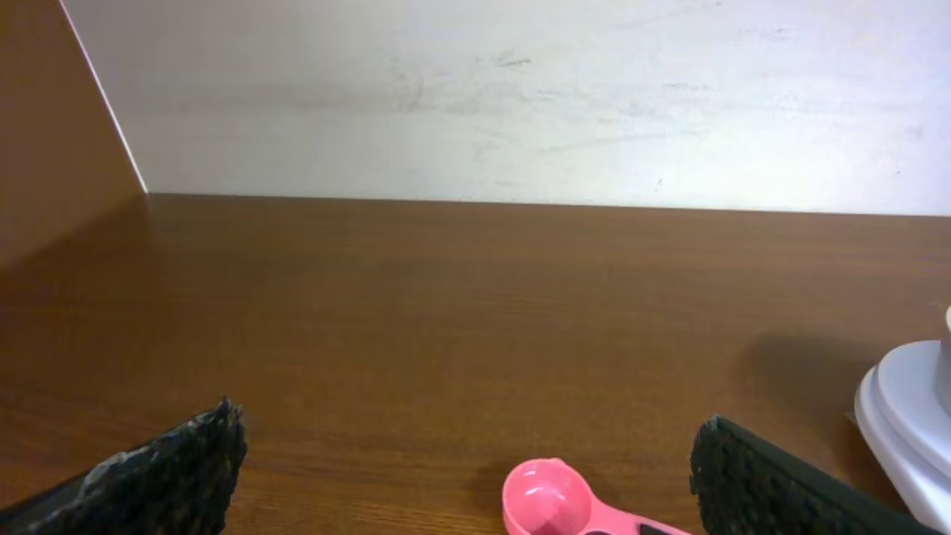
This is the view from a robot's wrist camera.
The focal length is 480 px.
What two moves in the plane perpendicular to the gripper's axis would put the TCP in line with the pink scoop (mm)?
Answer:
42 mm right and 153 mm down.
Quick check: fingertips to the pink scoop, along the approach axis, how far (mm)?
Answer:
Approx. 102 mm.
